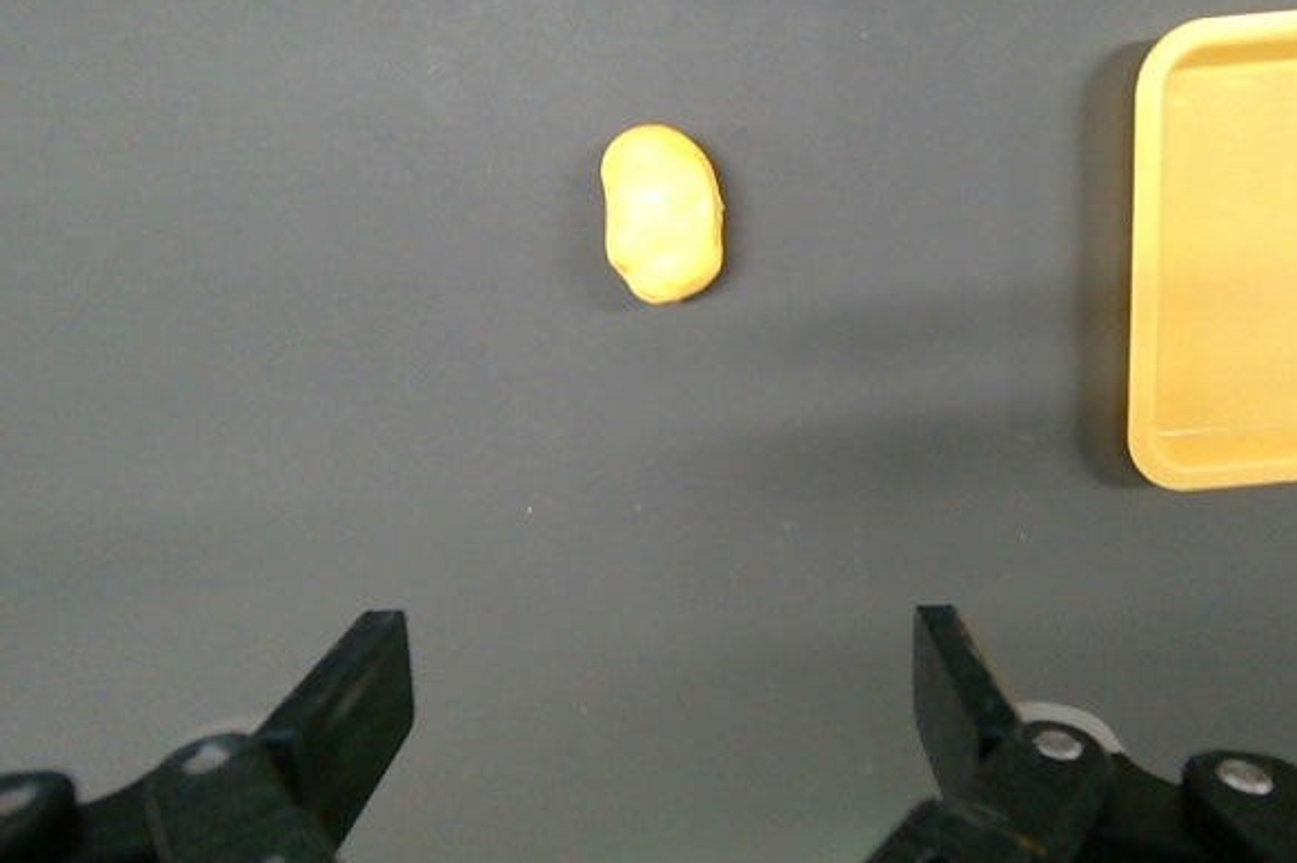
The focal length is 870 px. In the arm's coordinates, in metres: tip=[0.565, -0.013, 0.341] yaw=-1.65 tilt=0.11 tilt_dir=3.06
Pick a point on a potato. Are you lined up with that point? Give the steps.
Potato: at (659, 216)
Spot straight below the gripper: (701, 327)
Error right in the image: about -0.019 m
Error up in the image: about 0.068 m
Image right, in the arm's axes = (cos(yaw), sin(yaw)) = (cos(-1.65), sin(-1.65)) = (-0.079, -0.997)
Image up, in the arm's axes = (-sin(yaw), cos(yaw)) = (0.997, -0.079)
Move = error right * image right + error up * image up = -0.019 * (-0.079, -0.997) + 0.068 * (0.997, -0.079) = (0.069, 0.014) m
New position = tip + move = (0.565, -0.013) + (0.069, 0.014) = (0.634, 0.001) m
Distance to move = sqrt(0.069^2 + 0.014^2) = 0.070 m
Lined up (within 0.02 m)? 0.070 >= 0.02, so no
